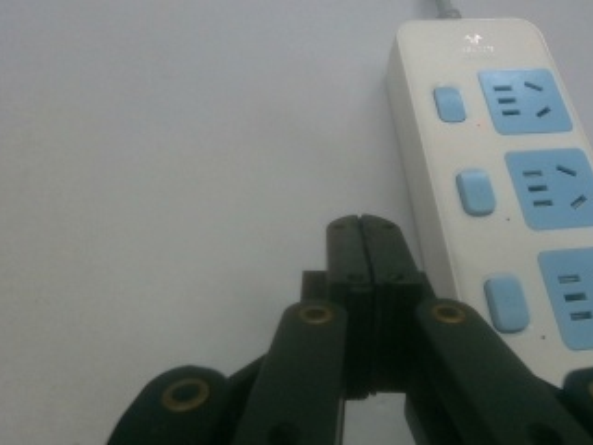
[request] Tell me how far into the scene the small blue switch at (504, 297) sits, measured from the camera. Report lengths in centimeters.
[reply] 13 centimeters
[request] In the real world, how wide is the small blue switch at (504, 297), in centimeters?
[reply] 1 centimeter
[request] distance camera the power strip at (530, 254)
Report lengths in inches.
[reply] 6 inches
